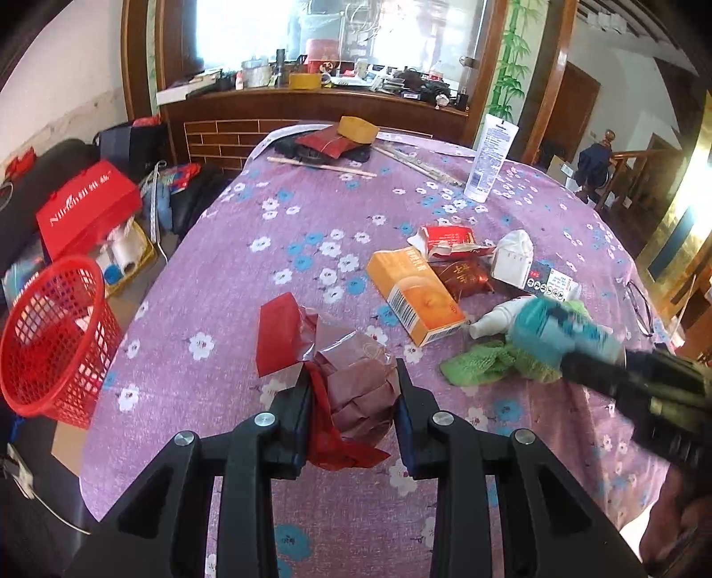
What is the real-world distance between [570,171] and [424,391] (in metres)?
3.748

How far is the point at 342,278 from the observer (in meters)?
0.276

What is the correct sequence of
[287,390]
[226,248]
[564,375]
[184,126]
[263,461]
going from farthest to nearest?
[184,126], [226,248], [564,375], [287,390], [263,461]

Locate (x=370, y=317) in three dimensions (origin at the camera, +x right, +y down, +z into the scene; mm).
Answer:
(15, 19, 248)

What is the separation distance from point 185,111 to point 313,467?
1229 millimetres

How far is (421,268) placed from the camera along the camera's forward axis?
0.262 metres

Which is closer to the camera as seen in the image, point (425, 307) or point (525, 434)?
point (525, 434)

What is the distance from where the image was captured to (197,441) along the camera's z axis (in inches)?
2.48

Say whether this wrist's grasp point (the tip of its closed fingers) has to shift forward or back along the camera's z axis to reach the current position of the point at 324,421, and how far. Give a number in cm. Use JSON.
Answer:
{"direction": "back", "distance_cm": 4.3}

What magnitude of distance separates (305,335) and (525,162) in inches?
42.82

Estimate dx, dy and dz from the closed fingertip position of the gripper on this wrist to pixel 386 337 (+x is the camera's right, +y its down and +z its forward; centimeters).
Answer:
(2.8, 0.1, 10.6)

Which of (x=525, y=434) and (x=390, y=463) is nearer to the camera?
(x=525, y=434)

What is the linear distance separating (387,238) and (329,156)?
0.632 feet

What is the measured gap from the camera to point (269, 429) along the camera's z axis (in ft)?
0.242

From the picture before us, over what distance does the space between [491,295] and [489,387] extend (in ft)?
0.383

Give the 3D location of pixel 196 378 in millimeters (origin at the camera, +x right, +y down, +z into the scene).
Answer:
(-126, 66, 187)

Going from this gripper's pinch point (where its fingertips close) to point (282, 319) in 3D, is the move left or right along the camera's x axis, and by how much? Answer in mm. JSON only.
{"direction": "left", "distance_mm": 30}

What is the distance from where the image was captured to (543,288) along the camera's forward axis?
0.251 metres

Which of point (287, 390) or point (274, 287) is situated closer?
point (287, 390)

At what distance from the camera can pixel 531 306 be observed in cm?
14.5

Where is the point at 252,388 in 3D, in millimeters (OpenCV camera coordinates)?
(-78, 71, 191)

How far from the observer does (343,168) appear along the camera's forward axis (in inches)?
17.24

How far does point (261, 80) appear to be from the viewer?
71.2cm

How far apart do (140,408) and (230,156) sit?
3.365ft

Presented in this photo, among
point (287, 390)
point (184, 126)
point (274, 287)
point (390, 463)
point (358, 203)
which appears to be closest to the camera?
point (287, 390)

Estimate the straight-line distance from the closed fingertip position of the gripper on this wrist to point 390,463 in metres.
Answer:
0.094

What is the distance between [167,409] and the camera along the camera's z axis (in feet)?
0.533
